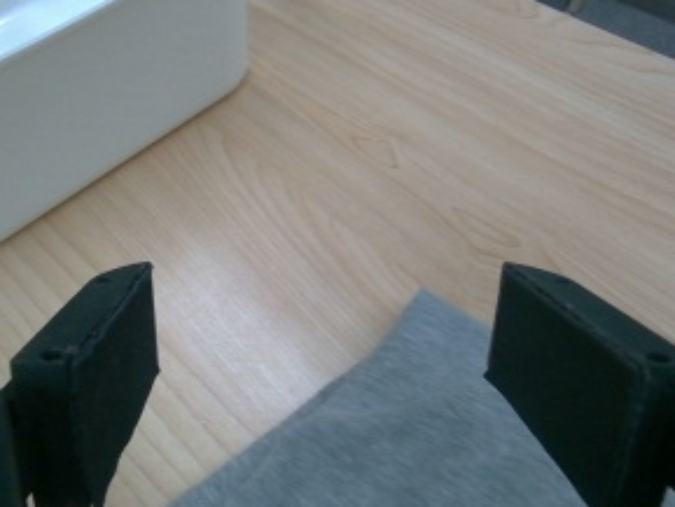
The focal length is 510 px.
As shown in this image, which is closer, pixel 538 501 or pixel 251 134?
pixel 538 501

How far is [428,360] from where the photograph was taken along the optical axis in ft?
0.628

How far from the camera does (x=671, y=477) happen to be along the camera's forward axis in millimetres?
70

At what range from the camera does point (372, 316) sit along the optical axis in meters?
0.231

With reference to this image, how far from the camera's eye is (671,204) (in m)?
0.276

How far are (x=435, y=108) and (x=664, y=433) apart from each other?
26.3 centimetres

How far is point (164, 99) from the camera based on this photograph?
25.9 centimetres

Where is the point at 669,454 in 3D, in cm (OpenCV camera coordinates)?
(4.2, 2.6, 6.9)

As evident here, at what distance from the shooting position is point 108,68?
218 mm

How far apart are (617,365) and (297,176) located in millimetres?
219

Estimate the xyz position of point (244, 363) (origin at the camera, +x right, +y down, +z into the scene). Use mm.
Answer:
(-41, 47, 215)

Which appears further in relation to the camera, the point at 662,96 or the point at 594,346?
the point at 662,96

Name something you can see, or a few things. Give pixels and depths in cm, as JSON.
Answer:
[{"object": "cloth", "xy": [393, 461], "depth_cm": 16.9}]

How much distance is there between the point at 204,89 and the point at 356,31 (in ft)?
0.401

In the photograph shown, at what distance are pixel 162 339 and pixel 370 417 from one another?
0.326ft

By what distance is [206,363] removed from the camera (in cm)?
21.4

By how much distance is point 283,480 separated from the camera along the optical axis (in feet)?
0.542

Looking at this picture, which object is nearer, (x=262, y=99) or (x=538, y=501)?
(x=538, y=501)
